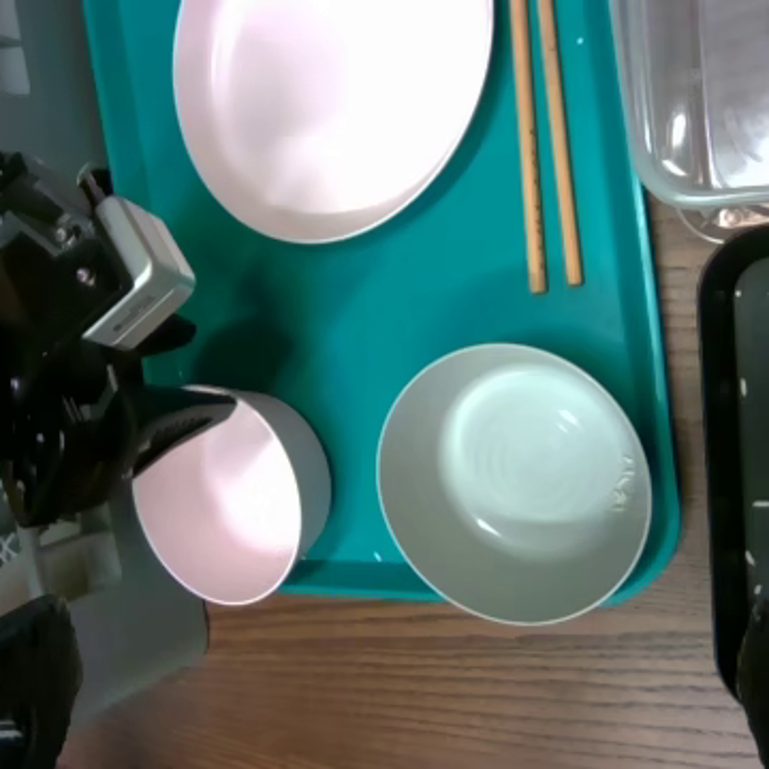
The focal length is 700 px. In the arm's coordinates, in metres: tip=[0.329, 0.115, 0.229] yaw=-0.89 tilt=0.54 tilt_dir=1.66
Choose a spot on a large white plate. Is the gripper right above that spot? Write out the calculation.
Large white plate: at (330, 86)
Spot straight below the gripper: (647, 400)
Error right in the image: about -0.164 m
Error up in the image: about 0.150 m
Image right, in the arm's axes = (cos(yaw), sin(yaw)) = (cos(-0.89), sin(-0.89)) = (0.629, -0.777)
Image up, in the arm's axes = (-sin(yaw), cos(yaw)) = (0.777, 0.629)
Move = error right * image right + error up * image up = -0.164 * (0.629, -0.777) + 0.150 * (0.777, 0.629) = (0.013, 0.222) m
New position = tip + move = (0.329, 0.115) + (0.013, 0.222) = (0.342, 0.337) m
Length of the move = sqrt(0.013^2 + 0.222^2) = 0.222 m
Lined up (within 0.02 m)? 0.222 >= 0.02, so no
